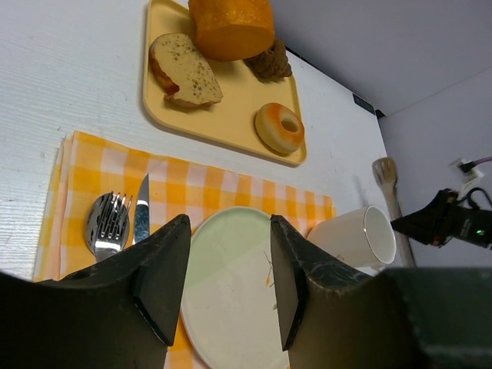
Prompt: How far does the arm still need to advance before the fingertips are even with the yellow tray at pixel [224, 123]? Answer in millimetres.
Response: Roughly 284 mm.

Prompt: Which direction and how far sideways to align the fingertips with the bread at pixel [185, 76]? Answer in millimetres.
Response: For the bread at pixel [185, 76]: 70 mm to the left.

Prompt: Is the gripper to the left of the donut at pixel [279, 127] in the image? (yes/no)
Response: Yes.

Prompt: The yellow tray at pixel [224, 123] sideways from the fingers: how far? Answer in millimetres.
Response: 20 mm to the left.

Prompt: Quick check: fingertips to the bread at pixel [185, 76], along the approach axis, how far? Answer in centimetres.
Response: 28.9 cm.

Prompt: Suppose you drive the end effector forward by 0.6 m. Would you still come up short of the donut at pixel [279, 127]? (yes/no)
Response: No.

